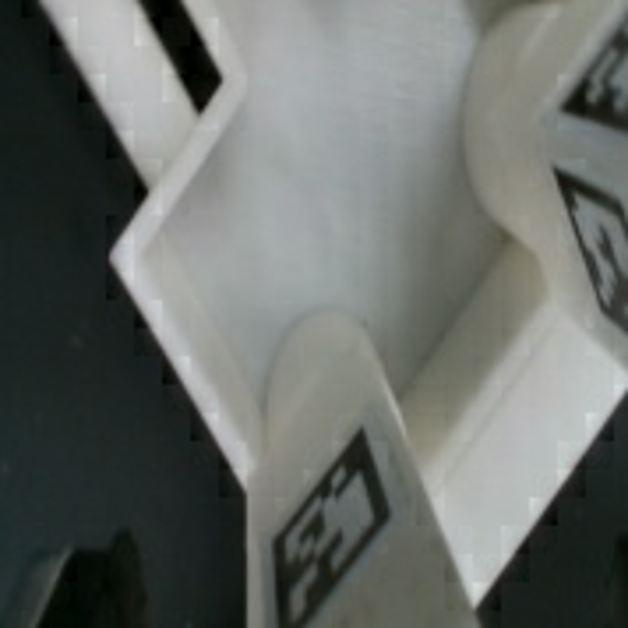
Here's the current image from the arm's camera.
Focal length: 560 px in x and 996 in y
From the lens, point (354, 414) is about 10.8 cm away.
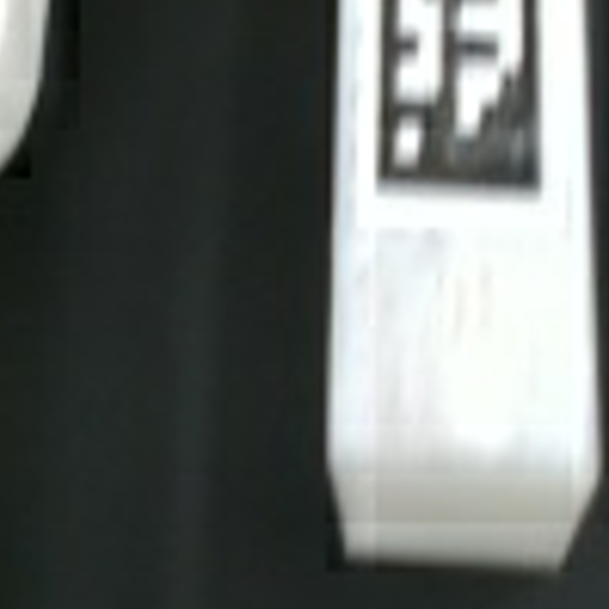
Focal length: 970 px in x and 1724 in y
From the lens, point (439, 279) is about 11.1 cm away.
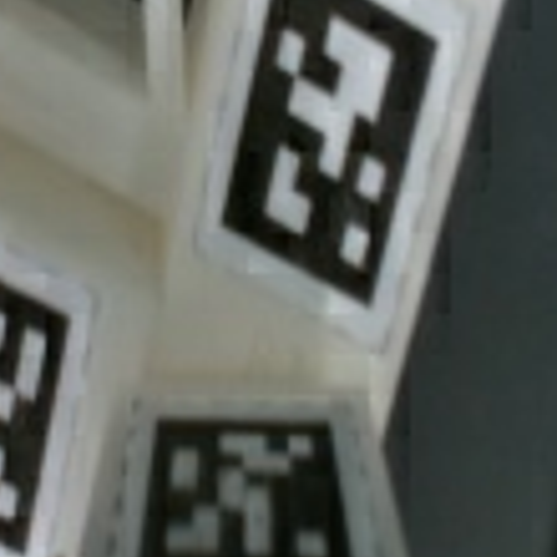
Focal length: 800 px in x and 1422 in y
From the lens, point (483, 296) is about 21.8 cm away.
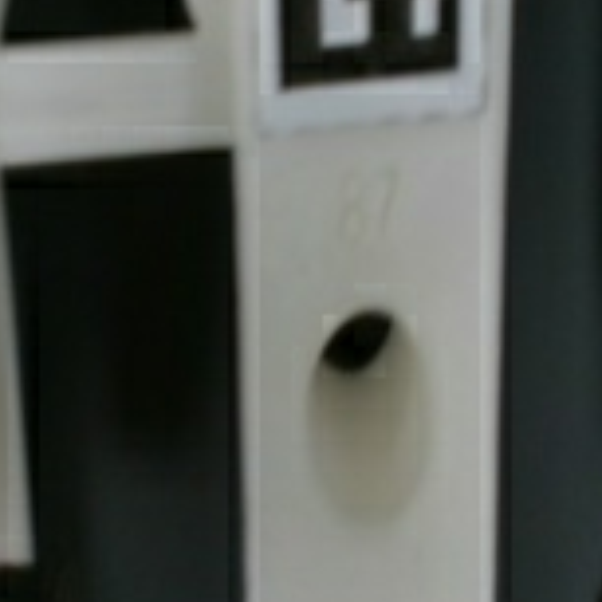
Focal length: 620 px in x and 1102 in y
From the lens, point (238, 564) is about 11.0 cm away.
